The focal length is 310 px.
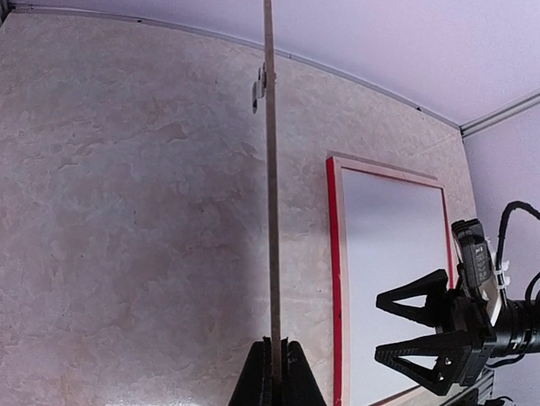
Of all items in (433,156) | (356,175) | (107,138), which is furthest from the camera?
(433,156)

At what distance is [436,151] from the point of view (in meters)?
0.669

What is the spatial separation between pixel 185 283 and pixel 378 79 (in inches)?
22.46

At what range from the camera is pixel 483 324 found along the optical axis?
19.9cm

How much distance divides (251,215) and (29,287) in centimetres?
30.5

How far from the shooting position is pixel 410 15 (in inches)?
16.61

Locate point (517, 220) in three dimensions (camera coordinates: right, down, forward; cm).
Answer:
(67.7, 4.8, 64.4)

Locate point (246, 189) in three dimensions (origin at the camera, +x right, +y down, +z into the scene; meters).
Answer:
(-0.032, -0.019, 0.422)

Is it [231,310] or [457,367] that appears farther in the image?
[231,310]

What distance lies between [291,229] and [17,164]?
38.8 centimetres

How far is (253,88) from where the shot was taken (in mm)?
464

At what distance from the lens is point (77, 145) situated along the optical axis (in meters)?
0.331

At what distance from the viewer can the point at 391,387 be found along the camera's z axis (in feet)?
1.479

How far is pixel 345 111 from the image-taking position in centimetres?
54.8

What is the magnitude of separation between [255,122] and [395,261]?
0.345 m

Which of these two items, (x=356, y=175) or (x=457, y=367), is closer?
(x=457, y=367)

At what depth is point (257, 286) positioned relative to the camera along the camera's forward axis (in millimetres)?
395

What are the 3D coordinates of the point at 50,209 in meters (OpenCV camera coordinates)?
(-0.263, 0.008, 0.301)

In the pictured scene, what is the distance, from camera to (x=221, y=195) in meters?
0.403

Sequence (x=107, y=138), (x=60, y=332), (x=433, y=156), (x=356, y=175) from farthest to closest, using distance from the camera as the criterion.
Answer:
(x=433, y=156) → (x=356, y=175) → (x=107, y=138) → (x=60, y=332)

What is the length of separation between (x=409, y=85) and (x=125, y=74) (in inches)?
23.41

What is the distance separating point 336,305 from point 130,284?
0.293 m

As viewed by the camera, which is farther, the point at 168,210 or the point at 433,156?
the point at 433,156
